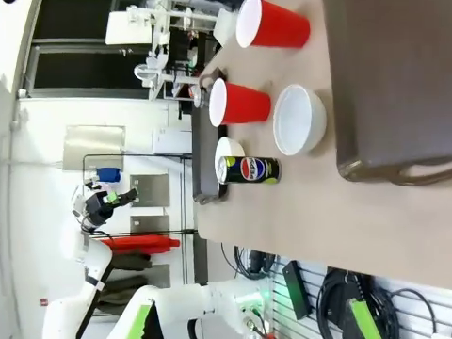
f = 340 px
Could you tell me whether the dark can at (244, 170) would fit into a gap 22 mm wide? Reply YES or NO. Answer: NO
